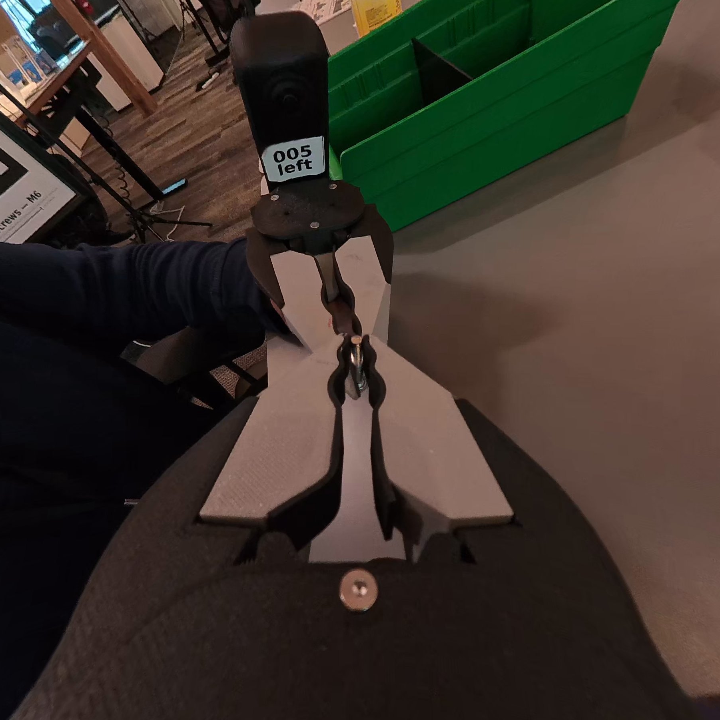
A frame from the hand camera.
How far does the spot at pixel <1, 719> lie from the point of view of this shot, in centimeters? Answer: About 18.3cm.
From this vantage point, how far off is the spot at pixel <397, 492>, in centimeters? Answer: Approximately 6.8cm.
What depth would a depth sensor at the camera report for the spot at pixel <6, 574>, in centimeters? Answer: About 20.2cm.
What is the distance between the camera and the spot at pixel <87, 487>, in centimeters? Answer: The depth is 25.7cm.
